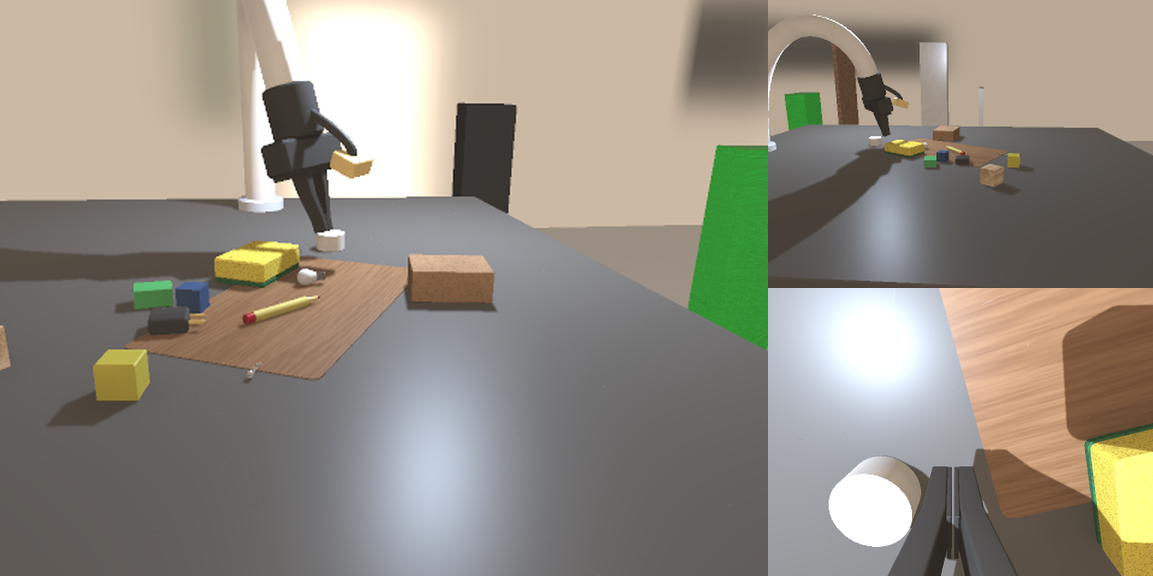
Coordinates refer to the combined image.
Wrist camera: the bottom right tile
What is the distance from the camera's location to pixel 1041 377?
124mm

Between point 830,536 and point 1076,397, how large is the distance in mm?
171

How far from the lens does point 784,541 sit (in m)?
0.159

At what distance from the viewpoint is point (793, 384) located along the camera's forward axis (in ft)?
0.428

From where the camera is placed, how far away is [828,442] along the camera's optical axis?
13.8cm

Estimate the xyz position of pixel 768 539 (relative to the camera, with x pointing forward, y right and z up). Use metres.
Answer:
(0.159, -0.131, -0.073)

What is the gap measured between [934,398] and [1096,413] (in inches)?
3.26

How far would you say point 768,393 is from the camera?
0.434ft

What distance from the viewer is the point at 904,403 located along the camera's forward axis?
0.430ft

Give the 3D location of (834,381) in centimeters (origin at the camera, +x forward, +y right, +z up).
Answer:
(12.9, -6.5, 2.6)

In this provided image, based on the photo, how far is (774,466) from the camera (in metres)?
0.144

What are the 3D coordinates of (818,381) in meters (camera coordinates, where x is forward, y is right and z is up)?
(0.129, -0.074, 0.026)

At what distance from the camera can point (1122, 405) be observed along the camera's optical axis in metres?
0.126

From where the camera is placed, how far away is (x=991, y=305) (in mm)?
117
